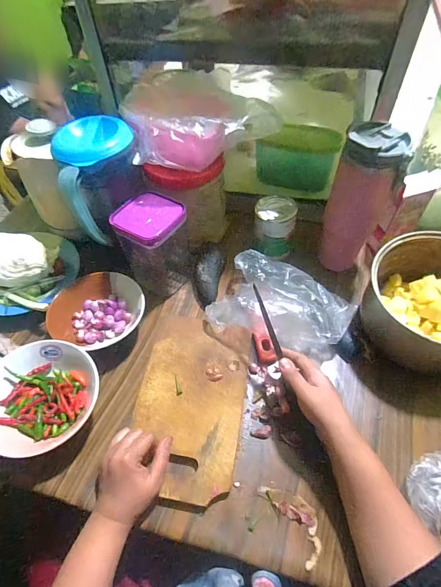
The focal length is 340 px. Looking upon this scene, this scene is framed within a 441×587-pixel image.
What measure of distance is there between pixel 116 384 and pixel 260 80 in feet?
3.262

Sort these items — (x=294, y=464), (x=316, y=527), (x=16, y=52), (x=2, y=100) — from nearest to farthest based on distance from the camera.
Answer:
(x=316, y=527) → (x=294, y=464) → (x=2, y=100) → (x=16, y=52)

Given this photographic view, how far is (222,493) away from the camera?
0.409m

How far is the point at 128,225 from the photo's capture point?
0.528m

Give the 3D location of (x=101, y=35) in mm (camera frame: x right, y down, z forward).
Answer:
(-189, -404, 566)

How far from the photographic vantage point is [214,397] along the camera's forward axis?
1.596 ft

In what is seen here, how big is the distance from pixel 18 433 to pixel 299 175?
677mm

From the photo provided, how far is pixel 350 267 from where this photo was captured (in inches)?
25.48

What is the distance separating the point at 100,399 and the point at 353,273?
49.7 centimetres

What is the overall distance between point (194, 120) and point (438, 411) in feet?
1.783

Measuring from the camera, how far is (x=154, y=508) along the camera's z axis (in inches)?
16.17

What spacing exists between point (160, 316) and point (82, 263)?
0.183 m

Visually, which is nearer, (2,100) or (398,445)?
(398,445)

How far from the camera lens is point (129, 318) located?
0.562m

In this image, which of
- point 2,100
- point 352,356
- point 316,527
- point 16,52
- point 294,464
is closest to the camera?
point 316,527

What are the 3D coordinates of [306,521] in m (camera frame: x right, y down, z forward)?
(0.107, 0.287, 0.399)

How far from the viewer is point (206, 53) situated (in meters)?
0.573

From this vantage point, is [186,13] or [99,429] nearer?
[99,429]

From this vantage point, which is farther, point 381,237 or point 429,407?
point 381,237

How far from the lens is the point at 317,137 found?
2.624 feet

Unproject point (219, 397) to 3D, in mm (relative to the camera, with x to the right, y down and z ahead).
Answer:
(-2, 158, 486)

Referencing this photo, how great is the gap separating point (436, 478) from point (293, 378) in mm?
208

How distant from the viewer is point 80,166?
1.636 ft
